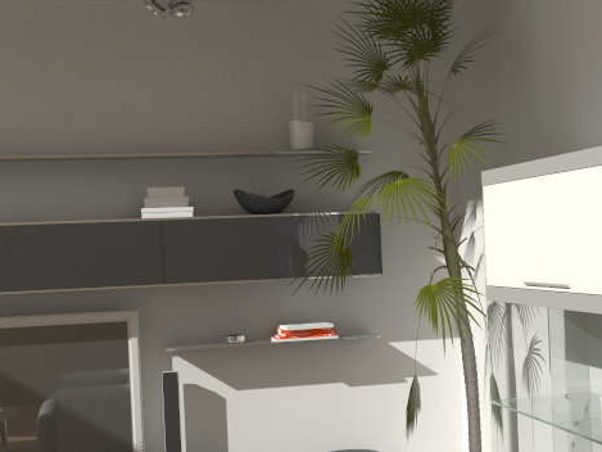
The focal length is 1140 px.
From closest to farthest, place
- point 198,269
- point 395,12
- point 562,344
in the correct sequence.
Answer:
point 562,344
point 395,12
point 198,269

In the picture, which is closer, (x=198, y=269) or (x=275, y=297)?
(x=198, y=269)

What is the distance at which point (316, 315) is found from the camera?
18.6ft

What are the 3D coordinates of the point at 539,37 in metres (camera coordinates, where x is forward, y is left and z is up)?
(4.59, -0.97, 0.77)

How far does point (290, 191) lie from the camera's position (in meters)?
5.58

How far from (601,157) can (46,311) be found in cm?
315

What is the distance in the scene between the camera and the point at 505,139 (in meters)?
5.03

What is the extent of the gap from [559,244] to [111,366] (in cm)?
266

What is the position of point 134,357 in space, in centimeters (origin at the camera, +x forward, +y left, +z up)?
(543, 77, -62)

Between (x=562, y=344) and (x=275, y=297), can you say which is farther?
(x=275, y=297)

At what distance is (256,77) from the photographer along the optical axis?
5657mm

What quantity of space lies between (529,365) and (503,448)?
32 cm

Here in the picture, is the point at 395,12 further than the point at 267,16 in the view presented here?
No

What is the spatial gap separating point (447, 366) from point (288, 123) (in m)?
1.47

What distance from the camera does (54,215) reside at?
548cm

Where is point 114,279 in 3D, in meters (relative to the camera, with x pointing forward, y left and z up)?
(5.23, 0.83, -0.24)

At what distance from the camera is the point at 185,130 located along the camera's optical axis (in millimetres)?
5592

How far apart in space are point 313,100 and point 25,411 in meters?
2.00

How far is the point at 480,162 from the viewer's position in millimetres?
5377

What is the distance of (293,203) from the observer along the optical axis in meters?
5.67

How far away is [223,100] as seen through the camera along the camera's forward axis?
563 cm

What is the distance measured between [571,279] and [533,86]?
1.52m

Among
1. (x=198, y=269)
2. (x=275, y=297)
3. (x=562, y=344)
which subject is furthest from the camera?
(x=275, y=297)
